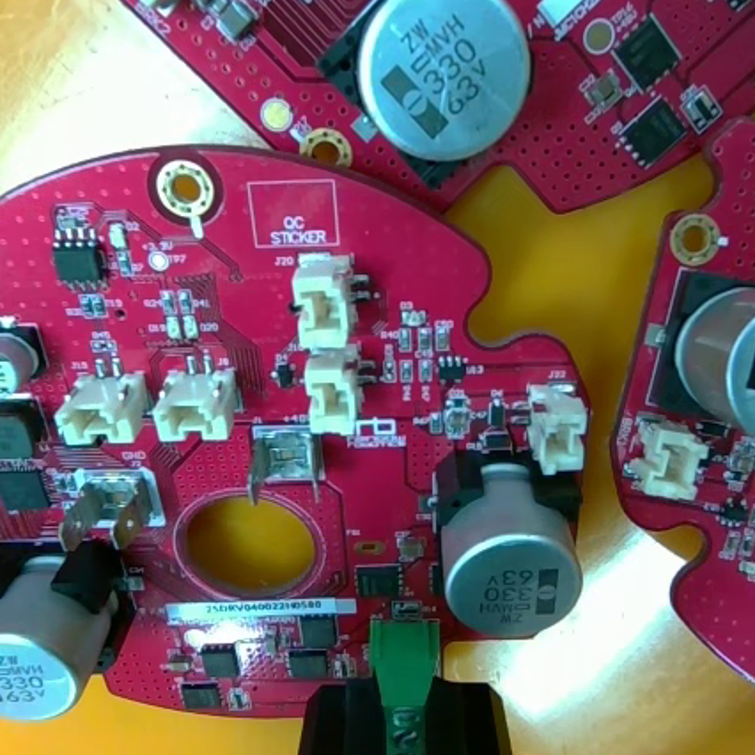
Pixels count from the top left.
To grasp one of the tall silver cans, what opening width is needed in inches?
=> 0.6
What's the depth to the round red circuit board in inches?
=> 3.4
In this picture, how far from the camera is the tall silver cans in inches?
=> 3.1
So how far away from us is the small green connector in this picture in inches?
=> 3.7
